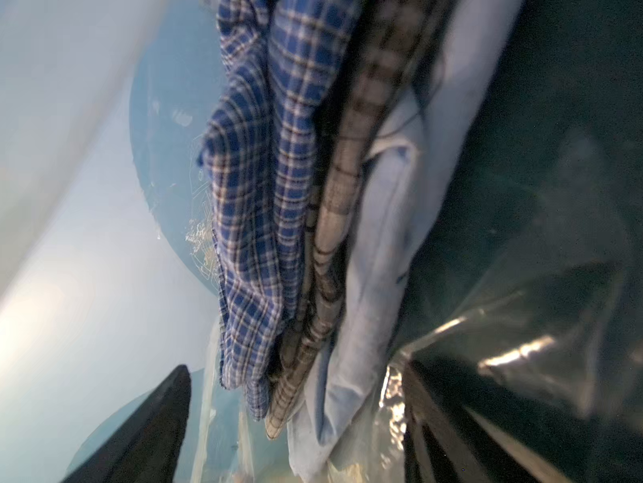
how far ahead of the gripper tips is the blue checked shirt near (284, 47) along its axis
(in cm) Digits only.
2.0
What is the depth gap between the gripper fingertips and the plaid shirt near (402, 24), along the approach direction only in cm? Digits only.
1.4
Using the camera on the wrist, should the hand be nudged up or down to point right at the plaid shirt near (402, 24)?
up
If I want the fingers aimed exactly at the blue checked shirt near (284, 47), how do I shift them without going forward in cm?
0.1 to the left, 9.7 up
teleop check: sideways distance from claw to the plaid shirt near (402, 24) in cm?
2.6 to the right
